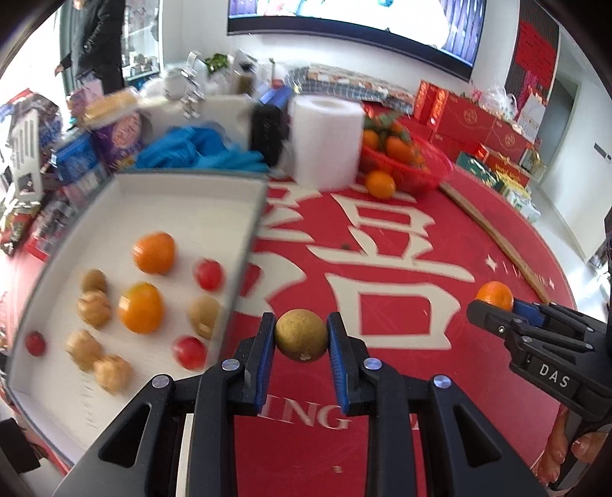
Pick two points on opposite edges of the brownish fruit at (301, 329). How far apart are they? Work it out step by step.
Physical size: about 2.5 cm
Endpoints: (300, 361), (303, 308)
Size in the image = sqrt((303 - 300)^2 + (361 - 308)^2) = 53 px
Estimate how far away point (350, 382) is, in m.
0.071
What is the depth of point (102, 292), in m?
0.138
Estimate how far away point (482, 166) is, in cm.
98.1
